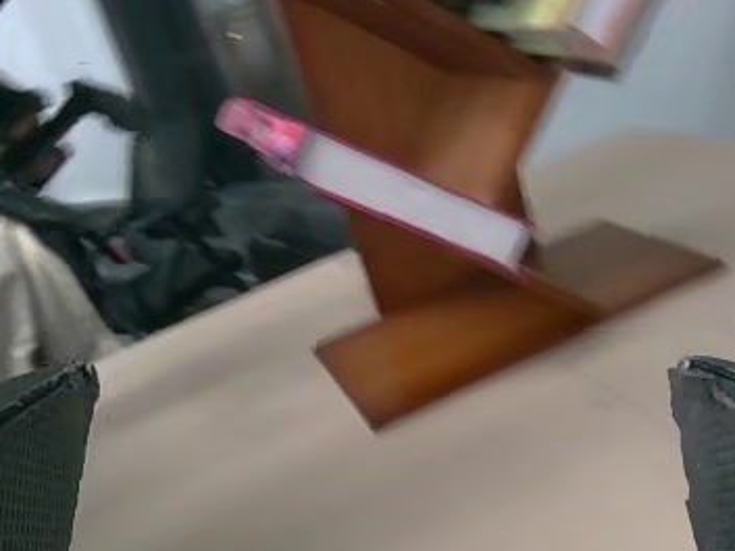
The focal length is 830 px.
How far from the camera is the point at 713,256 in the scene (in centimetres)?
60.1

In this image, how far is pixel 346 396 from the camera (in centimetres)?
59.1

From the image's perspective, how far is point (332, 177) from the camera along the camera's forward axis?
442 mm

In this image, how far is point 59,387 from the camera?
0.089 m

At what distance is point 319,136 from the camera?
43.3 centimetres

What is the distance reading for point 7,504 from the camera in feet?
0.233

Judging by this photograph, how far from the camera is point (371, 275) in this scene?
25.72 inches

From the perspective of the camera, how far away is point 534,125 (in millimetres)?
535

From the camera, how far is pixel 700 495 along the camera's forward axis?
9.6 cm
